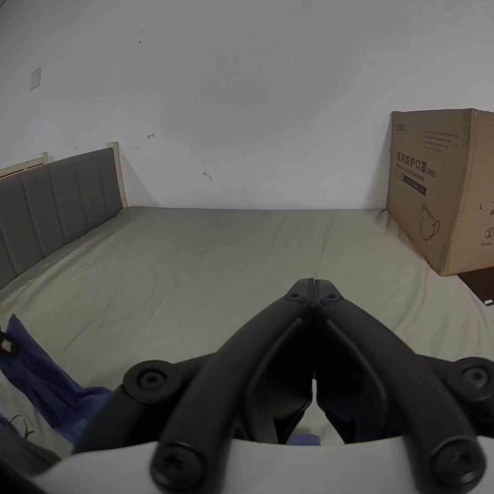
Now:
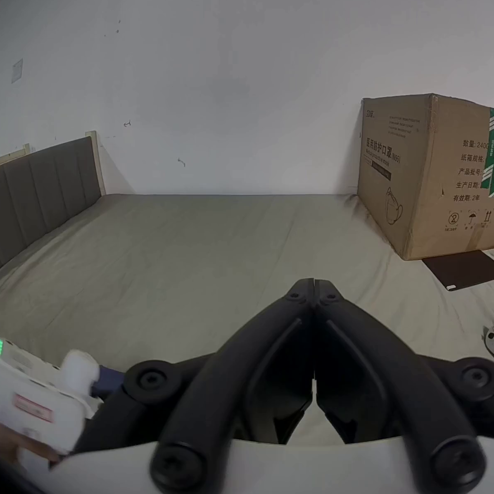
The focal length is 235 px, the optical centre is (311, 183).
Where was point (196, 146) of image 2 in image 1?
[223, 159]
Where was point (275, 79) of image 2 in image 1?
[304, 92]
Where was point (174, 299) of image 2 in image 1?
[208, 321]
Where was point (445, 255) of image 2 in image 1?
[480, 270]
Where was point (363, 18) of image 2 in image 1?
[389, 30]
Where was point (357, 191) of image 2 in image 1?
[386, 205]
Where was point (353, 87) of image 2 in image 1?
[379, 102]
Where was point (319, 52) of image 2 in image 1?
[347, 65]
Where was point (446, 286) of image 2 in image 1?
[483, 301]
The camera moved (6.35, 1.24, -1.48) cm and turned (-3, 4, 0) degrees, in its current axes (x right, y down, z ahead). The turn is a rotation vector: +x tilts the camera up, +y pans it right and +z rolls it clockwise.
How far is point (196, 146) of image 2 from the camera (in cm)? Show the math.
Match in image 1: (223, 159)
Lens distortion: too large to triangulate
Estimated depth ≈ 108.3 cm
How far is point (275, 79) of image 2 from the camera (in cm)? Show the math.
Match in image 1: (304, 92)
Lens distortion: too large to triangulate
Estimated depth ≈ 103.3 cm
